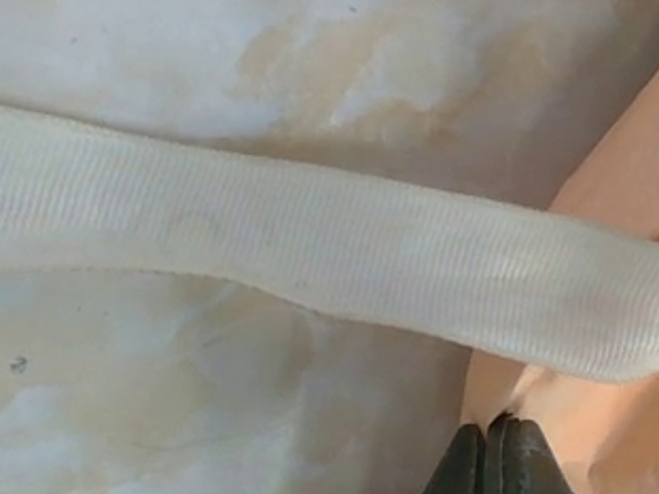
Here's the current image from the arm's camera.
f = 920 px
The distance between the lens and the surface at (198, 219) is 14 cm.
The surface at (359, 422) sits 17 cm from the camera.
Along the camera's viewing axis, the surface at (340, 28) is 15 cm out.
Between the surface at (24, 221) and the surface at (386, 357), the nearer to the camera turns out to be the surface at (24, 221).
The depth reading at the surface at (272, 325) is 16 cm.
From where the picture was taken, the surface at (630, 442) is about 15 cm away.
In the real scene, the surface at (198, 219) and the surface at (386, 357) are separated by 4 cm, point to point.
